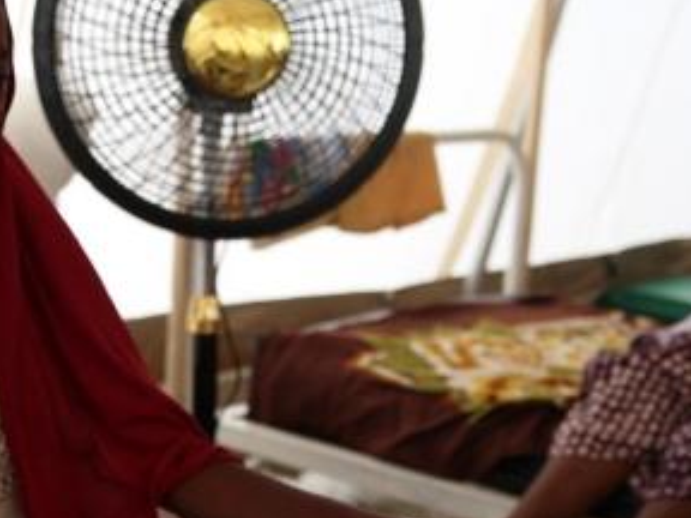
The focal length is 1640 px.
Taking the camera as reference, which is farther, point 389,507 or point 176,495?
point 389,507

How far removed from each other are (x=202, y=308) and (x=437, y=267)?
2941 millimetres

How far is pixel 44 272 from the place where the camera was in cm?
209

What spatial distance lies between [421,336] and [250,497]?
2056 millimetres

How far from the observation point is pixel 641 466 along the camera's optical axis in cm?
329

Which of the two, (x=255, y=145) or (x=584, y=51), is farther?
(x=584, y=51)

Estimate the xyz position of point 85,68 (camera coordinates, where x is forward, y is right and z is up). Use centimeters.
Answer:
(267, -43, 31)

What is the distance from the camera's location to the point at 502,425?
11.8 feet

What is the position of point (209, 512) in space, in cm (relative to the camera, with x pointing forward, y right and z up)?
(216, -18, -34)

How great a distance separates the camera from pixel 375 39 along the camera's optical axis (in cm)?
280

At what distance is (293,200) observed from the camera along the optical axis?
2.81 meters

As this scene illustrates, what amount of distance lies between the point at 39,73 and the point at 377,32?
0.58m

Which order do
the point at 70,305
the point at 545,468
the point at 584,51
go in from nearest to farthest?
the point at 70,305, the point at 545,468, the point at 584,51

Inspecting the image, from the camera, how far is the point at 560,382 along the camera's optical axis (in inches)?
150

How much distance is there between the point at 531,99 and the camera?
5.25 meters

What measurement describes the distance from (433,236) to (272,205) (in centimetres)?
309

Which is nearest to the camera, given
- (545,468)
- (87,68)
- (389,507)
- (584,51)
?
(87,68)

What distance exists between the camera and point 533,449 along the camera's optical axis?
11.7 feet

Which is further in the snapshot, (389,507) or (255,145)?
(389,507)

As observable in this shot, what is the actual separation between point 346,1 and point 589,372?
3.88ft

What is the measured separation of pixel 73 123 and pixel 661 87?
4.26m

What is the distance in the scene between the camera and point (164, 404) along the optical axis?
7.15ft

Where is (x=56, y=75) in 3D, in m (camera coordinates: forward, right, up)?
(2.65, -0.47, 0.30)
